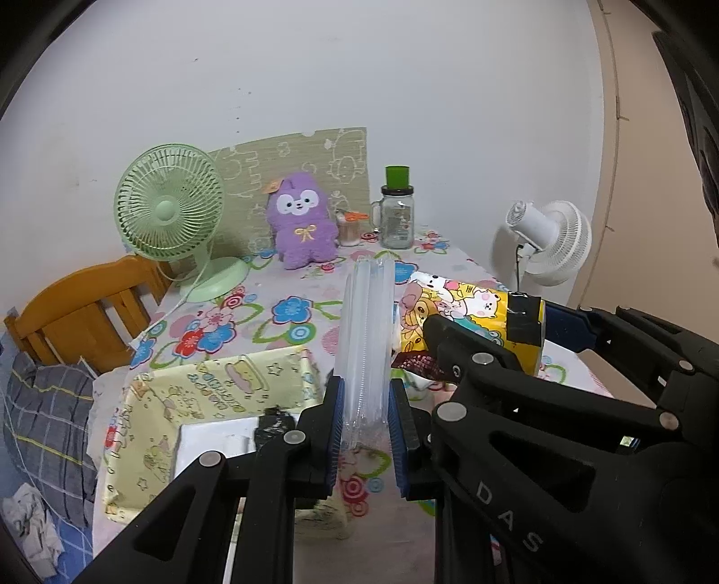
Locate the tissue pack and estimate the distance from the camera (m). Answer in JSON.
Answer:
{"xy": [472, 315], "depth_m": 0.122}

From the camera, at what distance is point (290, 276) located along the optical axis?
55.7 centimetres

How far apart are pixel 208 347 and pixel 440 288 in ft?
1.301

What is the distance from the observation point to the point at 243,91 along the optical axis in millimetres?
432

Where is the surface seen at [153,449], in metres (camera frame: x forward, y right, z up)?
(0.199, -0.215, -0.139)

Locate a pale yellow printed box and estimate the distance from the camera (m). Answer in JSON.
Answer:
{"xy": [207, 404], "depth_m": 0.253}

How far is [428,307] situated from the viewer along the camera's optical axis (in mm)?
132

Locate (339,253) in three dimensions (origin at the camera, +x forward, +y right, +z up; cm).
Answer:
(62.7, -5.3, 14.0)

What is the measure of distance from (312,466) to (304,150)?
0.671 metres

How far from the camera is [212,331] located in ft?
1.412

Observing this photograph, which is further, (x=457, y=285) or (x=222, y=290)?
(x=222, y=290)

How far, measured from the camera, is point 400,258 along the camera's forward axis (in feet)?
1.937

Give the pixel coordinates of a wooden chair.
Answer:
(86, 310)

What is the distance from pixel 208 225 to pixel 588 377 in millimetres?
668

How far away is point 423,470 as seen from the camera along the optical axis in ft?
0.215

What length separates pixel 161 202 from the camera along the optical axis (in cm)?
33.8

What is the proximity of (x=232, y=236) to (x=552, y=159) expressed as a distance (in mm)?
1108

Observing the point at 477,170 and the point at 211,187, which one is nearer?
the point at 211,187

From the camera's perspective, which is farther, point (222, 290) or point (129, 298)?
point (129, 298)

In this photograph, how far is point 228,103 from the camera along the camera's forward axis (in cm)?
43.7
